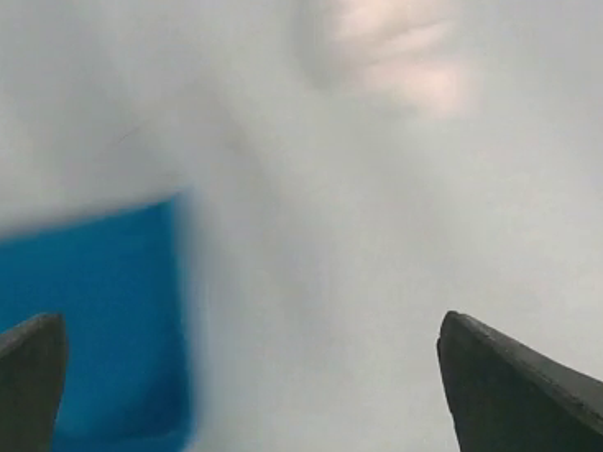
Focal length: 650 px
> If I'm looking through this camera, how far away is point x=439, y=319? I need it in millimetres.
The camera is 273 mm from point x=439, y=319.
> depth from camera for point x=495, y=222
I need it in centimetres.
Depth: 26.9 cm.
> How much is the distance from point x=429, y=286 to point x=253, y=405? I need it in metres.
It comes to 0.092 m.
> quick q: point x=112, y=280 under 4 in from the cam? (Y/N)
N
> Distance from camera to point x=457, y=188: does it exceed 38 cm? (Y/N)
N
